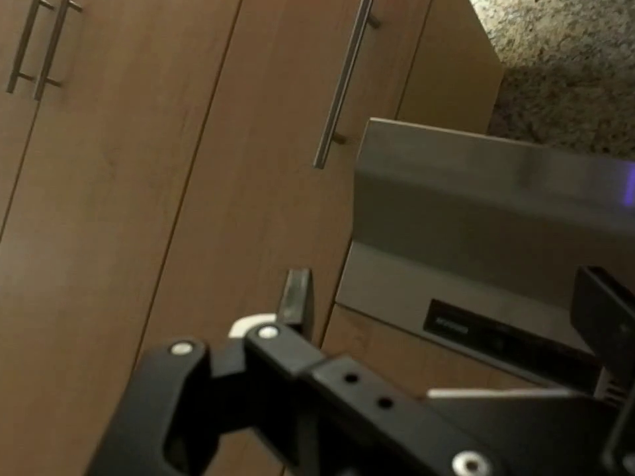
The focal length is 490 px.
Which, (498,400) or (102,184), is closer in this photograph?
(498,400)

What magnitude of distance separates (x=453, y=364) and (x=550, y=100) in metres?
0.491

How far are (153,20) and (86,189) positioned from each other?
250mm

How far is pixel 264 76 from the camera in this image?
1.883 ft

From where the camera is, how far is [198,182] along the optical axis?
60.6cm

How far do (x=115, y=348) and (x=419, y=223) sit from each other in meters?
0.464

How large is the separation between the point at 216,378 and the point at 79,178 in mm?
697

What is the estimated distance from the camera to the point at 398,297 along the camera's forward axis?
0.448 m

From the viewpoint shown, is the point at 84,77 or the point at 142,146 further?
the point at 84,77

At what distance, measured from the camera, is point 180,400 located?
3.69 inches

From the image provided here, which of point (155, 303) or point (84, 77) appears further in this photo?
point (84, 77)

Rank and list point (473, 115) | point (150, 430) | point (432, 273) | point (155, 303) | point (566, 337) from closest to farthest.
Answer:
point (150, 430), point (566, 337), point (432, 273), point (155, 303), point (473, 115)

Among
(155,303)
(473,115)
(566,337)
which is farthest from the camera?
(473,115)

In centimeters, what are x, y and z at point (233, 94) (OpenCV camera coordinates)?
(-9.9, -17.3, 59.3)

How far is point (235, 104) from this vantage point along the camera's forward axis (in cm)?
59.1

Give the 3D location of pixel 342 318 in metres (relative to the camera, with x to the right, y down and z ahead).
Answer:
(0.025, 0.081, 0.483)

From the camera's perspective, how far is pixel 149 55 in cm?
67.2

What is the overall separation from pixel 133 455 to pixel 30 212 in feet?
2.648

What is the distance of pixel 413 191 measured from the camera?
0.323 metres

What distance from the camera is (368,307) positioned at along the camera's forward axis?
1.527 ft

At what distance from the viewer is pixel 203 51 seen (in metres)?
0.621

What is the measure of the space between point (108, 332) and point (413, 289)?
0.426 m

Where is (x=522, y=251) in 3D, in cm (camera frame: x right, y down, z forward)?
(13.9, 0.9, 32.0)
